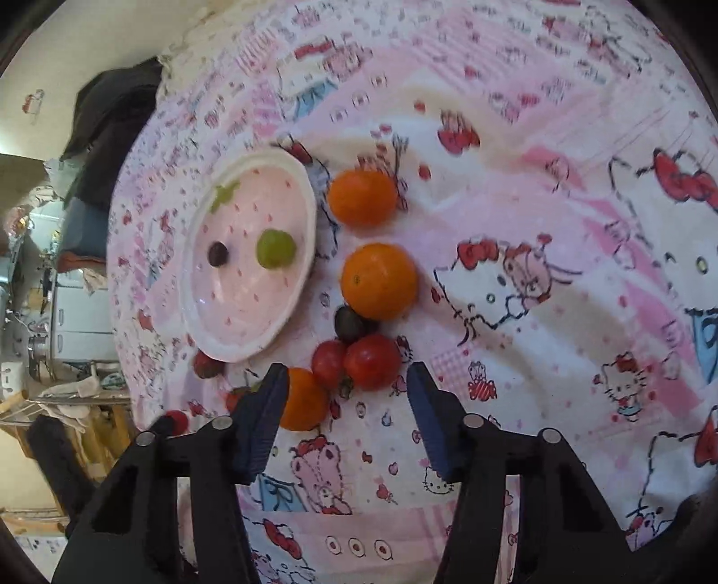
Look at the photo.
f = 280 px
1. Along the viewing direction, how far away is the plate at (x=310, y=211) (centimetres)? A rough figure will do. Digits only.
19
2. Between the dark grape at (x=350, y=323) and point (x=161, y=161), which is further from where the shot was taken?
point (x=161, y=161)
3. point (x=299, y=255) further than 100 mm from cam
Yes.
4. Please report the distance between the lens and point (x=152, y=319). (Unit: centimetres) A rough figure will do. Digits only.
33
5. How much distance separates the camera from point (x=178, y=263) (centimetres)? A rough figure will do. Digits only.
30
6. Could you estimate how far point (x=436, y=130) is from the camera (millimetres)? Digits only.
146
